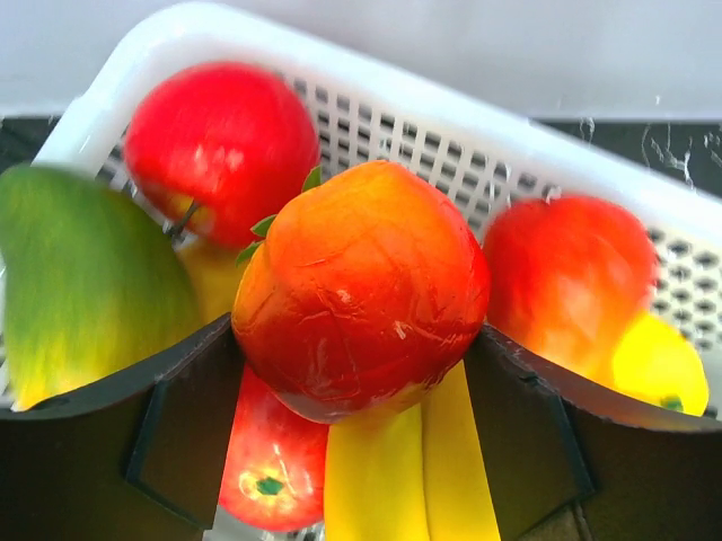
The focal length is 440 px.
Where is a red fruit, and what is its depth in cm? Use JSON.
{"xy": [221, 138], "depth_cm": 16.4}
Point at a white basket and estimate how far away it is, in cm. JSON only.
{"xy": [487, 157], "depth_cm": 17.4}
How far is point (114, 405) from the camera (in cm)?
7.4
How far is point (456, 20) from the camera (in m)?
0.20
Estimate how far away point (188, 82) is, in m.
0.17
